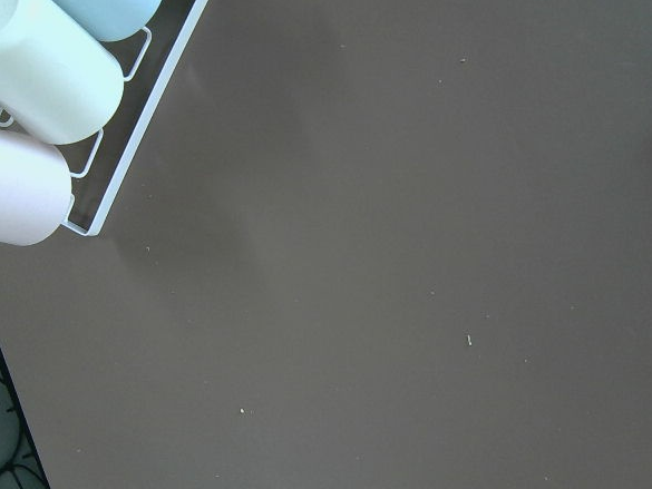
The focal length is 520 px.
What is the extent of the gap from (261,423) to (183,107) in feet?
0.865

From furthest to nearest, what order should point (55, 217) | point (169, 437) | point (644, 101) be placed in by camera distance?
point (169, 437), point (644, 101), point (55, 217)

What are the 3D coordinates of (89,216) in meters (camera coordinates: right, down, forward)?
(-0.199, -0.023, 0.435)

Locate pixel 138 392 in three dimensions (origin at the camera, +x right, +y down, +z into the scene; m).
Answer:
(-0.157, 0.124, 0.431)

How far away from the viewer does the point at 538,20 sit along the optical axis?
0.378 metres

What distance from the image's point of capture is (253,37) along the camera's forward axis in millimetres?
411

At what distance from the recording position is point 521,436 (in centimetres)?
38.4

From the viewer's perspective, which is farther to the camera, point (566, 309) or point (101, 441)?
point (101, 441)

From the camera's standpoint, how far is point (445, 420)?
39.2 centimetres

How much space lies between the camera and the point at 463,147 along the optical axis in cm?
38.7

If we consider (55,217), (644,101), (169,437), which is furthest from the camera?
(169,437)

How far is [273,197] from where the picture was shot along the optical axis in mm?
411

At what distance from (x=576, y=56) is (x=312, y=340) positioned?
0.285m

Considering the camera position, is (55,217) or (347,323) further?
(347,323)

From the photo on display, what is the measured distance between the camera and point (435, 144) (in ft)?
1.281

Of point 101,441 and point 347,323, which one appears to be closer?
point 347,323

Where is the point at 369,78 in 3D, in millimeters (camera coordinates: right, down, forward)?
(33, -127, 397)

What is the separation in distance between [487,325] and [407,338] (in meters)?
0.060

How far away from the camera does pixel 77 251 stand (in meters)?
0.438

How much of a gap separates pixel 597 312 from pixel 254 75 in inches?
12.35

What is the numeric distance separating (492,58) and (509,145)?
2.57 inches

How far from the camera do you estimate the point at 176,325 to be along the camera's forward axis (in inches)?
16.74

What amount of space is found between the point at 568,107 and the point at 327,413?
0.291m
